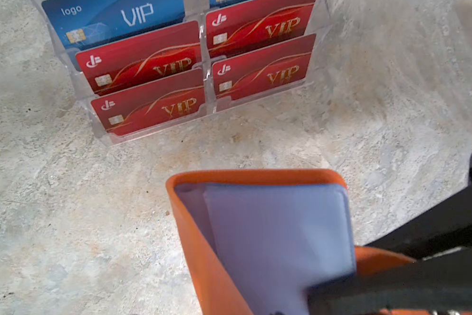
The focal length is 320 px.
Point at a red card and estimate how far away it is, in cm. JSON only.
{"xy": [126, 63], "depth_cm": 22.9}
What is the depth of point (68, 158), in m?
0.277
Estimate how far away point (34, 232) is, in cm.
27.2
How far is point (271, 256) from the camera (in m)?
0.127
